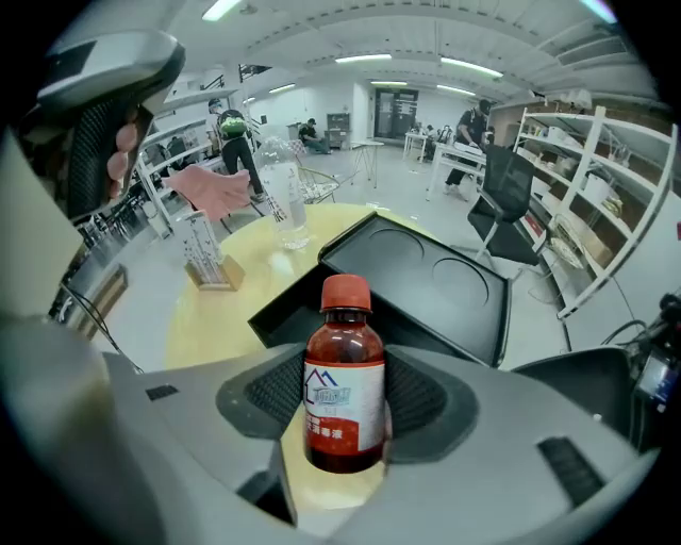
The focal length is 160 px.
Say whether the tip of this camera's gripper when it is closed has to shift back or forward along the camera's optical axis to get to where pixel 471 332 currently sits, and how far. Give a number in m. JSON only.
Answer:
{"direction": "forward", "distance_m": 0.039}

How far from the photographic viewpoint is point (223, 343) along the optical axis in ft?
0.668

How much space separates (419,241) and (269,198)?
0.261 metres

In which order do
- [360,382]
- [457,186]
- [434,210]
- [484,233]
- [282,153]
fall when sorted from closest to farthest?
[360,382]
[282,153]
[484,233]
[434,210]
[457,186]

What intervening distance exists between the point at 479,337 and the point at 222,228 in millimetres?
2455

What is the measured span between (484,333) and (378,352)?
0.155 meters

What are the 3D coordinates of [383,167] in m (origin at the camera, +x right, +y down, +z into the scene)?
(0.900, -2.232, 3.255)

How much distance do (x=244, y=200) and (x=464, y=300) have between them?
203.3cm

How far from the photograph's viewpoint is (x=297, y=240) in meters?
0.322

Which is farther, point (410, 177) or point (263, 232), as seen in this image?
point (410, 177)

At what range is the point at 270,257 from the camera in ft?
1.067

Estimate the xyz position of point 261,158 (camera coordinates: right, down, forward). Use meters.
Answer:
(-0.129, -0.169, 0.207)

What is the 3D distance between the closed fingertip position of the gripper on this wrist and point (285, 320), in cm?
15.3

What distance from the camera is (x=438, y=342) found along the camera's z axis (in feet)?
0.479

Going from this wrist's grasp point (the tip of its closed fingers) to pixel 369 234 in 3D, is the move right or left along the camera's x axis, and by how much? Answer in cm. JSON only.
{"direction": "right", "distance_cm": 4.8}

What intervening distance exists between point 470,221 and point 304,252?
1300 millimetres

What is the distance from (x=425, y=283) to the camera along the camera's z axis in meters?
0.190

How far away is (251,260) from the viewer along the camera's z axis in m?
0.319

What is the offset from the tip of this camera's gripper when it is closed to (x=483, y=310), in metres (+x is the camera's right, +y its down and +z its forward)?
(0.181, 0.002, 0.053)

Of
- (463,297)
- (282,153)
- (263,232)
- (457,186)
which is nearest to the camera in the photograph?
(463,297)

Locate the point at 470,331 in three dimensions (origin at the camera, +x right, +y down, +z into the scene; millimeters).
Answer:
(143, 74, 146)

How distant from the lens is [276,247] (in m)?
0.344

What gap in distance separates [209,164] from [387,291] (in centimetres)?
273.0

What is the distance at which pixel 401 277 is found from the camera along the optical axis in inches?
7.82

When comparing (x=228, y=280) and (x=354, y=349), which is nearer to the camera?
(x=354, y=349)

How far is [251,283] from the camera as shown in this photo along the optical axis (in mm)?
280

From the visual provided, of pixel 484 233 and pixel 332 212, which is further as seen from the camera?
pixel 484 233
